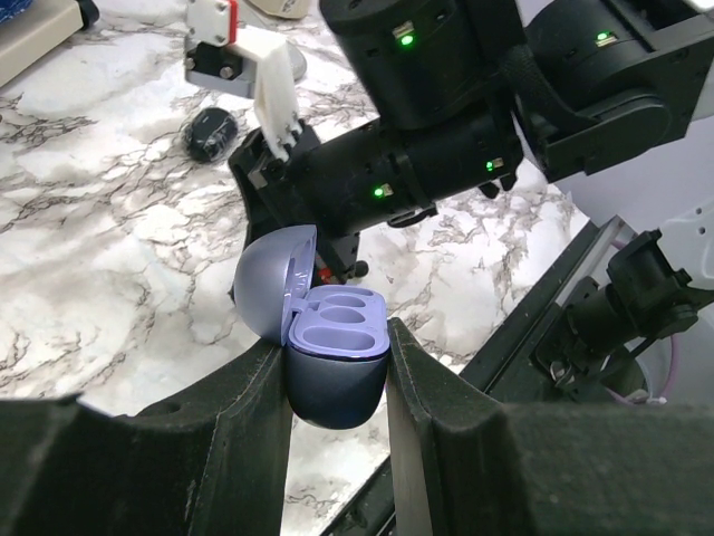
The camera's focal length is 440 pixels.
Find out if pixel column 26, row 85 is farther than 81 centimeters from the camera no
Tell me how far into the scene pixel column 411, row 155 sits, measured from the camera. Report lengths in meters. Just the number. 0.224
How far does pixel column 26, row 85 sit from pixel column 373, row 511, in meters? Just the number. 0.447
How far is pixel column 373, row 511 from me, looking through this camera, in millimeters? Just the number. 302
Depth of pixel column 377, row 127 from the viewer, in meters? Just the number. 0.233
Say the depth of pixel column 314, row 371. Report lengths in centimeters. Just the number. 10.4
